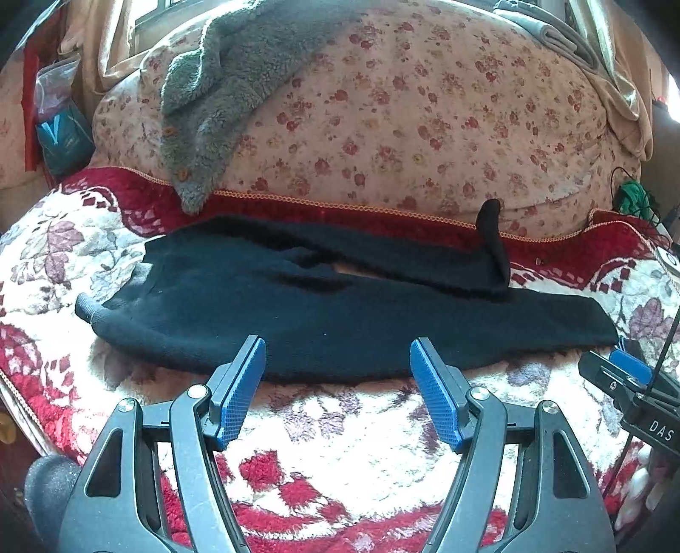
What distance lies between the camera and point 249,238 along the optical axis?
34.0cm

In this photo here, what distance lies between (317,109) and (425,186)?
238 mm

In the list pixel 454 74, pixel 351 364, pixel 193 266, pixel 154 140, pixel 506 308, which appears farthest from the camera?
pixel 154 140

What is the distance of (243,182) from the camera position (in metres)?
0.437

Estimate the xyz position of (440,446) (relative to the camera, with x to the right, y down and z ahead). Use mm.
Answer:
(77, 124, 154)

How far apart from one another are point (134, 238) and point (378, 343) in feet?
1.532

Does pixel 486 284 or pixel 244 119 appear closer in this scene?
pixel 486 284

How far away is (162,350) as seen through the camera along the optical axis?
172 mm

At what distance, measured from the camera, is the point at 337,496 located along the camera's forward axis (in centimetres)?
13.2

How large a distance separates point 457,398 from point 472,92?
0.550 meters

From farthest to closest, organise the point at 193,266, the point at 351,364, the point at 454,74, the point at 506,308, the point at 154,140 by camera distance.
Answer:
the point at 154,140 → the point at 454,74 → the point at 193,266 → the point at 506,308 → the point at 351,364

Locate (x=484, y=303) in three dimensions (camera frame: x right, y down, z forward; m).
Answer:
(0.161, 0.028, 0.252)

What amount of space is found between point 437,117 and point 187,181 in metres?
0.482

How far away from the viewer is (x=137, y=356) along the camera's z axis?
0.167 m

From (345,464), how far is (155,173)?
61.1cm

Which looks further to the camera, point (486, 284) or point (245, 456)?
point (486, 284)

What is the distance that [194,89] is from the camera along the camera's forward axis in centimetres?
35.5

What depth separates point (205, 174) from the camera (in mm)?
407

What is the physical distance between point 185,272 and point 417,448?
0.972 feet

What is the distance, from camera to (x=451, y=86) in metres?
0.366

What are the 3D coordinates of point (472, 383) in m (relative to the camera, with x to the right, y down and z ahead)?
(0.118, 0.090, 0.192)

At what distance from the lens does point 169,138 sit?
40.5 cm

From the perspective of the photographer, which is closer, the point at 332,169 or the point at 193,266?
the point at 193,266
